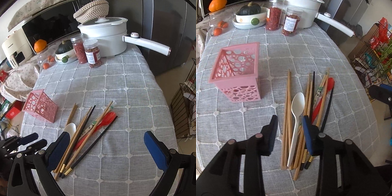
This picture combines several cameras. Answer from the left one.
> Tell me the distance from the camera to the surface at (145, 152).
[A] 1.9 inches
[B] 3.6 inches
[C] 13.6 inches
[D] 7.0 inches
[D]
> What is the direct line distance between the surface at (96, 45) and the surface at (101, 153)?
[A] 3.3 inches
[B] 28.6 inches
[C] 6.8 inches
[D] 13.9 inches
[D]
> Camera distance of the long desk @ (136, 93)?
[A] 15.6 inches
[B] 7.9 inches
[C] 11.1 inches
[C]
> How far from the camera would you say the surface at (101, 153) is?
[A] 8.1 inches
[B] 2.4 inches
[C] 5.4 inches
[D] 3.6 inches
[A]
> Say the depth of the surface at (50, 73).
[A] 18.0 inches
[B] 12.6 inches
[A]
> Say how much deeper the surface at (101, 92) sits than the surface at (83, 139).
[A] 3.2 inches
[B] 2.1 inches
[A]
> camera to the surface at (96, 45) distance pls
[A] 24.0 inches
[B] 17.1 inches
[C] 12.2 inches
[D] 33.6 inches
[C]
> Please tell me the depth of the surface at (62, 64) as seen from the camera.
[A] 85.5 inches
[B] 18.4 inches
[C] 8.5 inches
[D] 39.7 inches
[B]
